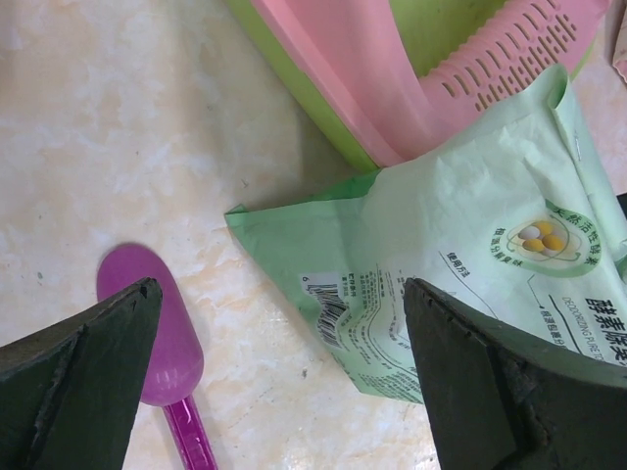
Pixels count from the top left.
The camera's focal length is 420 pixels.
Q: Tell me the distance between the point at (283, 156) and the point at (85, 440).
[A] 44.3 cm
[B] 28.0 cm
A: B
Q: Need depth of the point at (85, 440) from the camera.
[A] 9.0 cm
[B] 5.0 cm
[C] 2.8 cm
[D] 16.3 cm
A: A
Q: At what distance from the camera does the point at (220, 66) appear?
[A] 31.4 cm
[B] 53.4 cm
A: A
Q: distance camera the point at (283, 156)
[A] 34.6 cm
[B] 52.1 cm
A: A
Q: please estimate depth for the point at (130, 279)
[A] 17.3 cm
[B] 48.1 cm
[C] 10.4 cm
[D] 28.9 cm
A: D
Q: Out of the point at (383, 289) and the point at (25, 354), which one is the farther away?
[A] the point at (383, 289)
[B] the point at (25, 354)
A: A
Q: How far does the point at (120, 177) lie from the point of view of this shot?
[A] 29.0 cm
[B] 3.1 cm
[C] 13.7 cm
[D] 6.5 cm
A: A
